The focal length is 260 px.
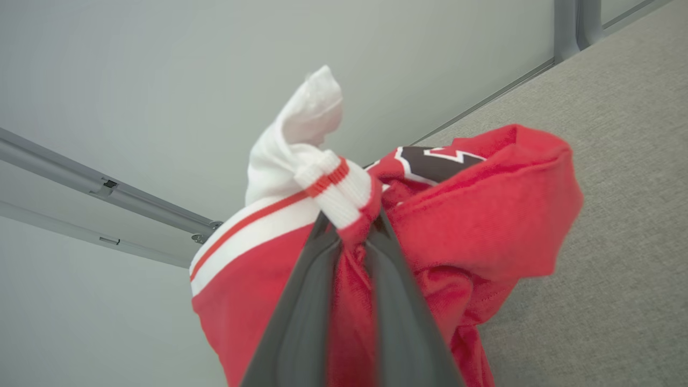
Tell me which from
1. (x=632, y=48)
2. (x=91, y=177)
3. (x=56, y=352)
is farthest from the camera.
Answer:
(x=91, y=177)

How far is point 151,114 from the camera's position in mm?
412

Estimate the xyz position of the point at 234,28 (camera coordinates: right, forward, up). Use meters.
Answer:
(-0.148, 0.352, 0.214)

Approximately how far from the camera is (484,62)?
1.499 ft

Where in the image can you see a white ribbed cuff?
(342,201)

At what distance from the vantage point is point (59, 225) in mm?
490

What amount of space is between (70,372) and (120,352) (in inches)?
2.85

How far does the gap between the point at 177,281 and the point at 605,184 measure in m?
0.73

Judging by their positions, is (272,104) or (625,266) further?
(272,104)

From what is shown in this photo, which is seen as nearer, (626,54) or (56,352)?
(626,54)

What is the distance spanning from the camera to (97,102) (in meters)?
0.37

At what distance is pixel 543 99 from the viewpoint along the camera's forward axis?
0.26m

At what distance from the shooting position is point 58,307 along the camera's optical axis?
0.39 m

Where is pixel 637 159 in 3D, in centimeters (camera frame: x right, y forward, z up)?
(22.2, 18.7, 1.9)

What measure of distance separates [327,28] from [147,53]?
0.818ft

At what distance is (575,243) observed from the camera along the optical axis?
0.19m

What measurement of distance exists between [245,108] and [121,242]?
419 mm

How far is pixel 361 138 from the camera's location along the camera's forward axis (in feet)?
1.74
